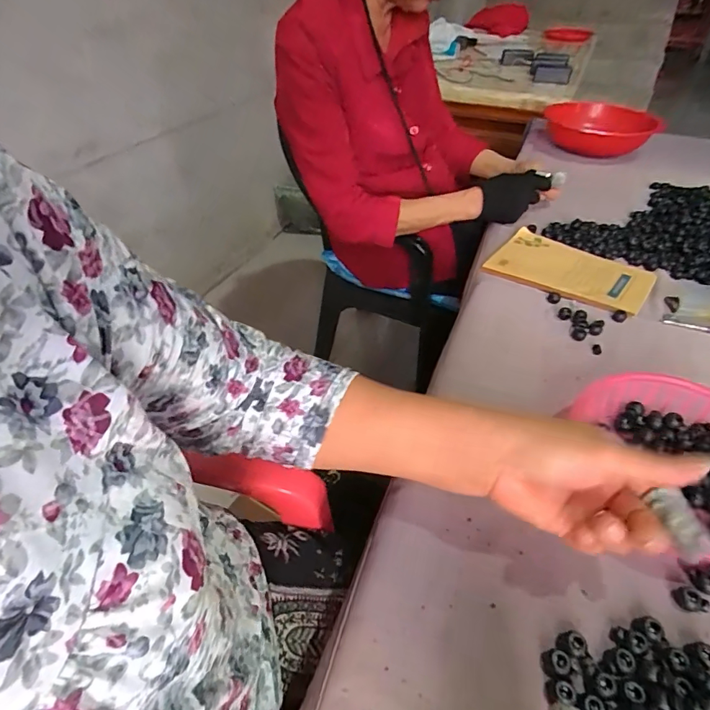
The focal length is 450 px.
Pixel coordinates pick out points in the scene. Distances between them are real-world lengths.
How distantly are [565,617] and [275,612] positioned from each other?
23.6cm

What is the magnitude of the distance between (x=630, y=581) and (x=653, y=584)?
16mm

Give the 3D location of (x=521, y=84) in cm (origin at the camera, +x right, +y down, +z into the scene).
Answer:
(66.3, -107.7, 178.9)

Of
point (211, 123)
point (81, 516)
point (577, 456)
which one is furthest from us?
point (211, 123)

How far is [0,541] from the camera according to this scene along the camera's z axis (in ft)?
0.544

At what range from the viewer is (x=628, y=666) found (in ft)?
0.952

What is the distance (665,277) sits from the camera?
677 mm

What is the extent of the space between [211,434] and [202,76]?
1481mm

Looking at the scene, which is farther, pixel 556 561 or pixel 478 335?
pixel 478 335

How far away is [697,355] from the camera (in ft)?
1.774

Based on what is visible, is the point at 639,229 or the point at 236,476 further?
the point at 639,229

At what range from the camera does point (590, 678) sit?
28.6cm

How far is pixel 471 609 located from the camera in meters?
0.321

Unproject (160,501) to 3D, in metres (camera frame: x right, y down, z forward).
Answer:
(-0.100, 0.075, 0.231)

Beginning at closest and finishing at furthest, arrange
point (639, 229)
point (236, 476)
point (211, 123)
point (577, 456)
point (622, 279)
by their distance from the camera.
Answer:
point (577, 456)
point (236, 476)
point (622, 279)
point (639, 229)
point (211, 123)

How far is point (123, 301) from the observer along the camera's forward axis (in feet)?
0.785

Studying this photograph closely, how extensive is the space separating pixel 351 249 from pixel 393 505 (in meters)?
0.689

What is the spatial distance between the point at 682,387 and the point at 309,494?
14.41 inches

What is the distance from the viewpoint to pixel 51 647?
173 mm

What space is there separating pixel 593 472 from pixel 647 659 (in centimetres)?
13.4

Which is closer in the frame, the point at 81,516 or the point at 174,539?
the point at 81,516

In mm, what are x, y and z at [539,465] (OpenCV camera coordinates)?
(116, 69, 283)

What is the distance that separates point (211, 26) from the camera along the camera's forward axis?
1.319m
